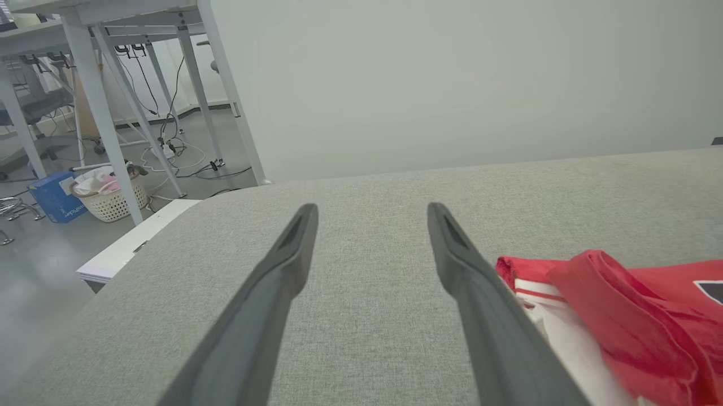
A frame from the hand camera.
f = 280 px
What is the true 3D distance from the laundry basket at column 109, row 195 to pixel column 543, row 60?
(A) 158 cm
(B) 242 cm
A

Do you think pixel column 649, row 62 or the laundry basket at column 109, row 195 is closer to the camera?
(A) the laundry basket at column 109, row 195
(B) pixel column 649, row 62
B

delta depth pixel column 331, row 163 vs pixel column 543, row 60?
(A) 17 cm
(B) 32 cm
A

Pixel column 176, row 16: more than 190 cm from the lens or not?
(A) Yes
(B) No
B

What's the straight distance from pixel column 507, row 310 over to pixel column 649, row 62?
(A) 79 cm
(B) 140 cm
(C) 45 cm
A

Tell me whether pixel column 537, row 17 is closer to the camera than pixel column 617, row 359.
(A) Yes
(B) No
B

Say the depth of pixel column 507, row 310.
(A) 6 cm
(B) 11 cm
A

